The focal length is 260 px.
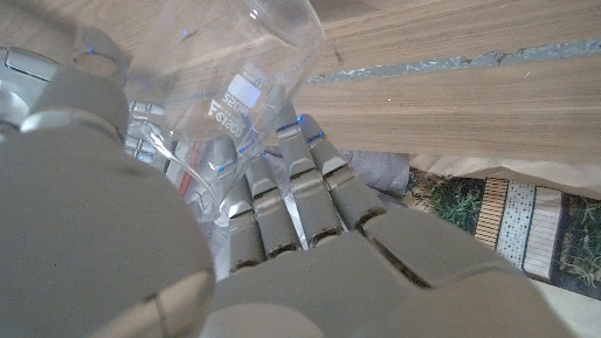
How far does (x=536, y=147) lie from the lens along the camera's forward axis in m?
0.39

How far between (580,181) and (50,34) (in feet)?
2.54

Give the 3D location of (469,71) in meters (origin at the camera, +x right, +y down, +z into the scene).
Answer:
(0.159, -0.084, 0.269)

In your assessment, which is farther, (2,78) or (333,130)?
(333,130)

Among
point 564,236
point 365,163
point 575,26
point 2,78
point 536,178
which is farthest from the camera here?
point 365,163

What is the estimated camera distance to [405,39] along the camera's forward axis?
0.802ft

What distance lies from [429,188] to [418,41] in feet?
0.97

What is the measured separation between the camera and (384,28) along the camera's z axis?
23.8 centimetres

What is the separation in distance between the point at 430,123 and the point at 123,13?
0.40 metres

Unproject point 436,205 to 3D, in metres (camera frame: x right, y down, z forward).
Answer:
(0.226, 0.057, 0.457)

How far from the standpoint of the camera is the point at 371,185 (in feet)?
1.77

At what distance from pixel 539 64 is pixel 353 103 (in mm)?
181

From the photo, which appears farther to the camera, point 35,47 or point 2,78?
point 35,47

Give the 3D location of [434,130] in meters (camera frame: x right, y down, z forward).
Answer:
(0.191, -0.050, 0.399)

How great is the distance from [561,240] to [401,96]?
29.0 centimetres

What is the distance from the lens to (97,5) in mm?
278

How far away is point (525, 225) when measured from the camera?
40.3 cm

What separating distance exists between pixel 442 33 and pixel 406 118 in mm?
162

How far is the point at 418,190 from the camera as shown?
1.589 feet

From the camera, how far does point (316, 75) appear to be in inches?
12.80

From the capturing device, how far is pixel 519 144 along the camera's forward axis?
15.32 inches

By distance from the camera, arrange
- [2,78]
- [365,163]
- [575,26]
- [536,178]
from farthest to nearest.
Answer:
[365,163] > [536,178] > [2,78] > [575,26]
